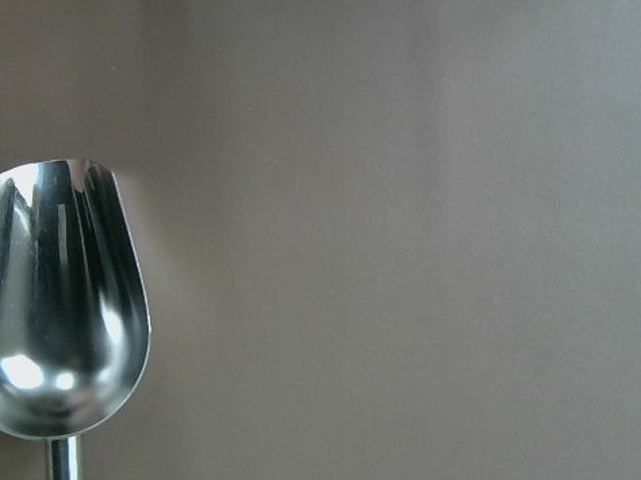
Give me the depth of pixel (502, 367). approx. 36.8 centimetres
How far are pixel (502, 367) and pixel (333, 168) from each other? approx. 15.0 centimetres
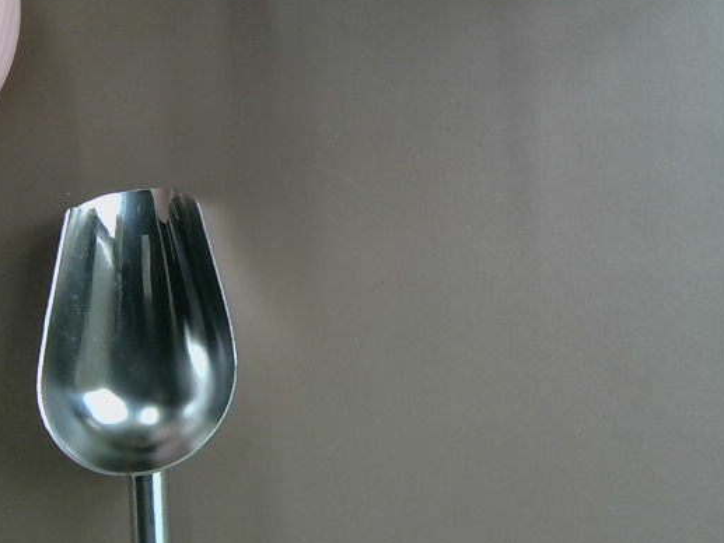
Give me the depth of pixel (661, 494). approx. 36.2 centimetres
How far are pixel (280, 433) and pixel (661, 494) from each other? approx. 21.7 centimetres
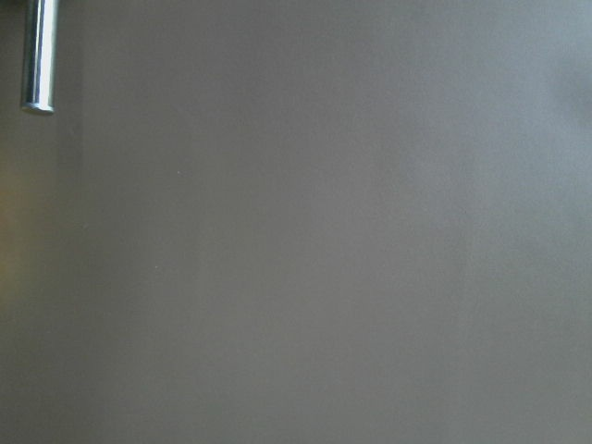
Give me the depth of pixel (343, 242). approx. 34.7 centimetres
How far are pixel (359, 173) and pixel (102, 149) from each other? approx. 19.9 centimetres
